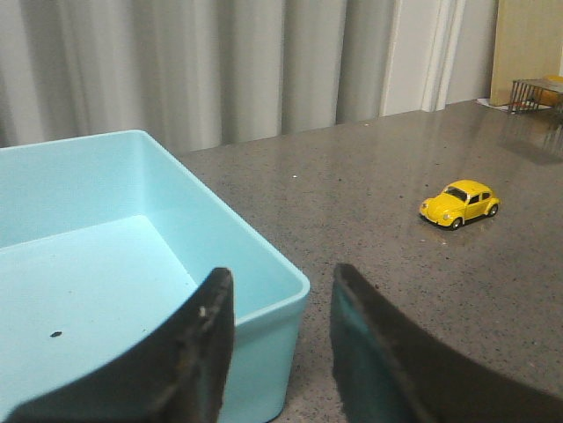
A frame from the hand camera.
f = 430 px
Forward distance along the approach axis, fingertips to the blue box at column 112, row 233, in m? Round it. ~0.32 m
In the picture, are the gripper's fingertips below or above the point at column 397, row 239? below
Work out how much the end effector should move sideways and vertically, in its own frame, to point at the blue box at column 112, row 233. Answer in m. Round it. 0.17 m to the left, then 0.13 m down
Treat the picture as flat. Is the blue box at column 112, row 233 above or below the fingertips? above
